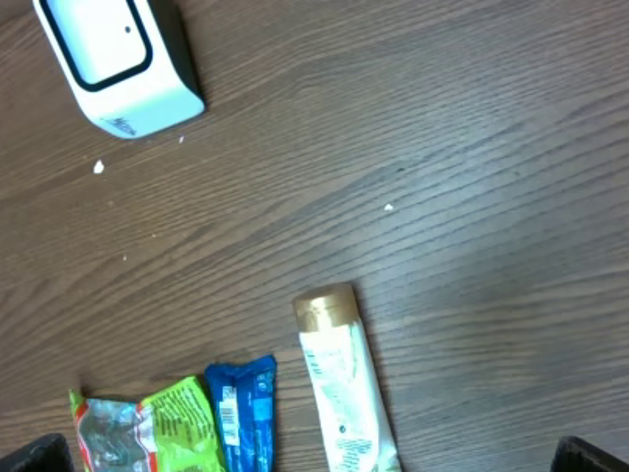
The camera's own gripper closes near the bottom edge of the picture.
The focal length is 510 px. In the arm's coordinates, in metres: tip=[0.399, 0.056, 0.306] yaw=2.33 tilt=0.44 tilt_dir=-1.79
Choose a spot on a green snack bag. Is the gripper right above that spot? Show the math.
Green snack bag: pixel (148, 443)
Spot straight below the gripper: (413, 297)
Gap right in the picture ≈ -0.235 m
Gap up in the picture ≈ -0.141 m
Picture right, in the arm's axes = (cos(yaw), sin(yaw)) = (cos(2.33), sin(2.33)) = (-0.688, 0.725)
Picture up, in the arm's axes = (-sin(yaw), cos(yaw)) = (-0.725, -0.688)
Move = gap right × picture right + gap up × picture up = -0.235 × (-0.688, 0.725) + (-0.141) × (-0.725, -0.688) = (0.264, -0.073) m
Target = tip + move = (0.399, 0.056) + (0.264, -0.073) = (0.663, -0.017) m
Length of the move = √(0.264² + (-0.073)²) = 0.274 m
Lined up (within 0.02 m)? 0.274 ≥ 0.02, so no
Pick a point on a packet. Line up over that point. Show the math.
Packet: pixel (242, 383)
Spot straight below the gripper: (413, 297)
Gap right in the picture ≈ -0.143 m
Gap up in the picture ≈ -0.078 m
Picture right, in the arm's axes = (cos(yaw), sin(yaw)) = (cos(2.33), sin(2.33)) = (-0.688, 0.725)
Picture up, in the arm's axes = (-sin(yaw), cos(yaw)) = (-0.725, -0.688)
Move = gap right × picture right + gap up × picture up = -0.143 × (-0.688, 0.725) + (-0.078) × (-0.725, -0.688) = (0.155, -0.050) m
Target = tip + move = (0.399, 0.056) + (0.155, -0.050) = (0.554, 0.006) m
Length of the move = √(0.155² + (-0.050)²) = 0.163 m
Already lined up (within 0.02 m)? 0.163 ≥ 0.02, so no
